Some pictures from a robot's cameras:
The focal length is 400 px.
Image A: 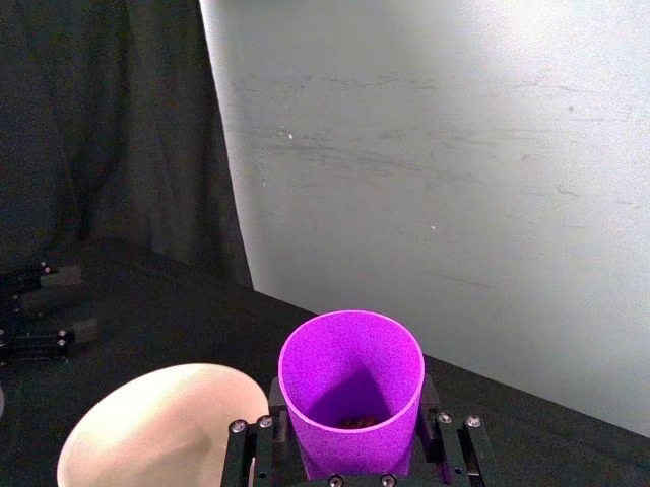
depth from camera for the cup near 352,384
169 millimeters
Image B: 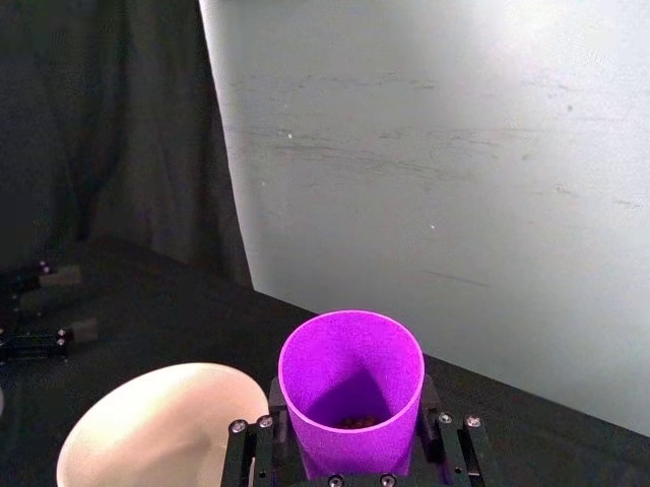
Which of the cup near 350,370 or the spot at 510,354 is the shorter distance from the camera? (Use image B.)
the cup near 350,370
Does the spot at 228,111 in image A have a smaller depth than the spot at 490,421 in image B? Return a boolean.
false
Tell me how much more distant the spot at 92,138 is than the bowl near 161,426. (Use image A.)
453 millimeters
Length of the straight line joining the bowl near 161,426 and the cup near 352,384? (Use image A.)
231 millimeters
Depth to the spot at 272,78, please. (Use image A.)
813 millimeters
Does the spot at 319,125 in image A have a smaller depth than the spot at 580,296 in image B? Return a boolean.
false
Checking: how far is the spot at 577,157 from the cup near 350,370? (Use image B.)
548 millimeters
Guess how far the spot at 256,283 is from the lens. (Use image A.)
1069 millimeters
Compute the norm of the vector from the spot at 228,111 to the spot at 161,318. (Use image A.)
551 millimeters
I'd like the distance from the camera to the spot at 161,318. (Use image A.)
539 millimeters
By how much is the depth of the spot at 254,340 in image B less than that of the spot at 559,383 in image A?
194 millimeters
